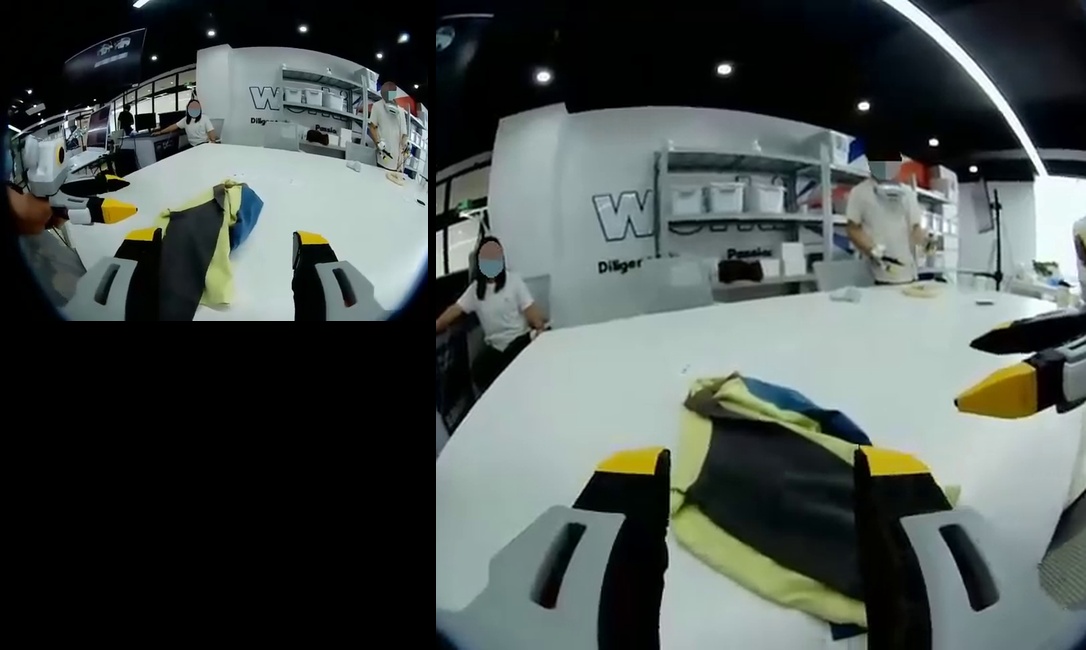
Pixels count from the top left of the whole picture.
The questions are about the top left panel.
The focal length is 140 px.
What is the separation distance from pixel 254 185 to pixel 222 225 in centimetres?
25.3

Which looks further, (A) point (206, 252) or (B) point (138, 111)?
(B) point (138, 111)

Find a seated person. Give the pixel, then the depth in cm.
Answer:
(195, 126), 206.2 cm

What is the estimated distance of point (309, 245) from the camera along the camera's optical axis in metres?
0.070

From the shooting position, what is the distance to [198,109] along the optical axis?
6.482 feet

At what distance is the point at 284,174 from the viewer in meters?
0.585

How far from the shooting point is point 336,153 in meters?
1.961

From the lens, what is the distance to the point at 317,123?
2119mm

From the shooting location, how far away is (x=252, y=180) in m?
0.540

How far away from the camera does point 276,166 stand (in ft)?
2.227

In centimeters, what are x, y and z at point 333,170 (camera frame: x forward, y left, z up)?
(62.1, -62.7, -1.4)

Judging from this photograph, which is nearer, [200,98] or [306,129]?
[306,129]

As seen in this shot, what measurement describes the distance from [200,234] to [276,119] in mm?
2623

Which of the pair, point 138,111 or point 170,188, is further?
point 138,111

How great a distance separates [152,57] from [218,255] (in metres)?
3.683

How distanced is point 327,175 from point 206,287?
689mm

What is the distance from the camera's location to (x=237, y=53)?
218.3cm

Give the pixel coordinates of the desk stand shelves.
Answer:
[319, 109]

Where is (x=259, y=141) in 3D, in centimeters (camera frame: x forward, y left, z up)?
(267.1, -73.0, 51.4)
